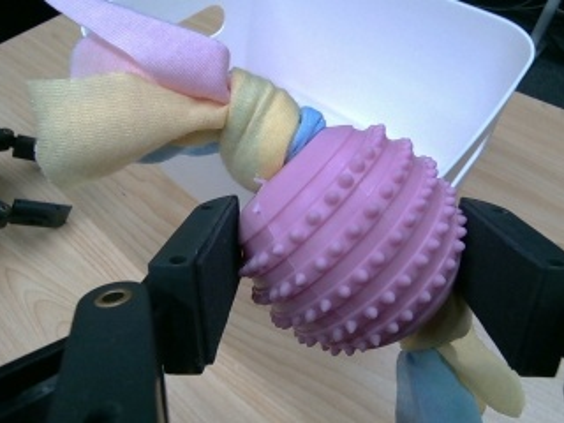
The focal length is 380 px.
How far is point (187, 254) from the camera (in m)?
0.07
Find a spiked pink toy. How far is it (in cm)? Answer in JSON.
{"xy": [351, 231], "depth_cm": 7.9}
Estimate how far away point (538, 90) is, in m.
1.39
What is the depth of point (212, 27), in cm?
50.1
